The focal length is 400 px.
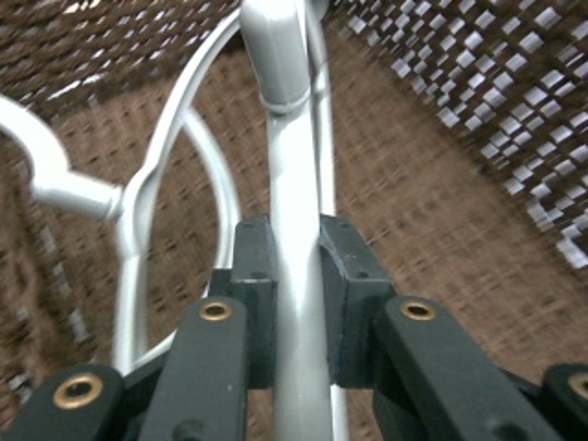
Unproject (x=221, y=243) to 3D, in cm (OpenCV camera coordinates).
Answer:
(-3.9, 1.2, 21.2)

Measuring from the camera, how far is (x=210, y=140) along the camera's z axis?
23.9 cm

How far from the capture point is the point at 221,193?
0.22 m

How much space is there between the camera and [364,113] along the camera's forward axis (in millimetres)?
265

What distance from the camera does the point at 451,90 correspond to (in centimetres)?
24.7

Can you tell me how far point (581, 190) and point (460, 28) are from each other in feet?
0.34

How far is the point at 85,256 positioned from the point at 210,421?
0.604 feet

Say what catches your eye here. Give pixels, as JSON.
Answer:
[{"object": "grey plastic hanger", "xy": [293, 228]}]

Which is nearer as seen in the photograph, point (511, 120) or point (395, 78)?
point (511, 120)

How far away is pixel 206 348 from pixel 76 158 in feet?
0.69

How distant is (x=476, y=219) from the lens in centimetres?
23.4

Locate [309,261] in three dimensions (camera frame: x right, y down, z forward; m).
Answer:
(0.003, 0.010, 0.097)

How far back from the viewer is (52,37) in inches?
8.41

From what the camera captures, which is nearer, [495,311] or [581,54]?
[581,54]

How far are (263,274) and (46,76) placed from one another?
0.749 ft

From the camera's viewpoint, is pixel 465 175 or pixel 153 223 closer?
pixel 153 223

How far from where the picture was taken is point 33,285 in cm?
15.8

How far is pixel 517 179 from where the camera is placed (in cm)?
23.4
